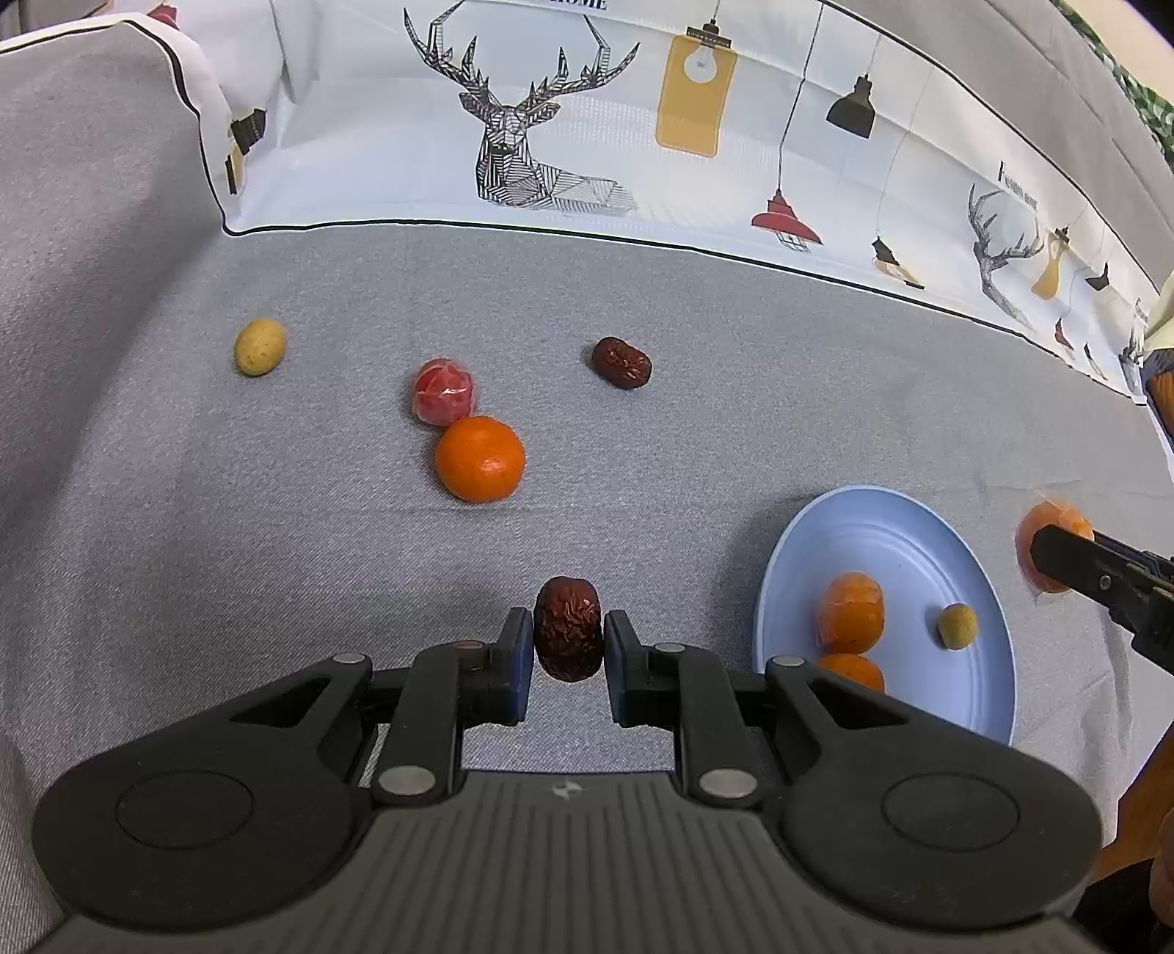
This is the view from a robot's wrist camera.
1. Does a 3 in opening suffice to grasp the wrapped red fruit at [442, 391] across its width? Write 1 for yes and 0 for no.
1
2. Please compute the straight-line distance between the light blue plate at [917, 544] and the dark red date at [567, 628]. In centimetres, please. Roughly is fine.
25 cm
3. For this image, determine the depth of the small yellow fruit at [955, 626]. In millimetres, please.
247 mm
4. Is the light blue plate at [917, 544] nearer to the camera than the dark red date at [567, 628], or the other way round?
the dark red date
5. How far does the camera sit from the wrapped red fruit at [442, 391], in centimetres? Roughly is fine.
23 cm
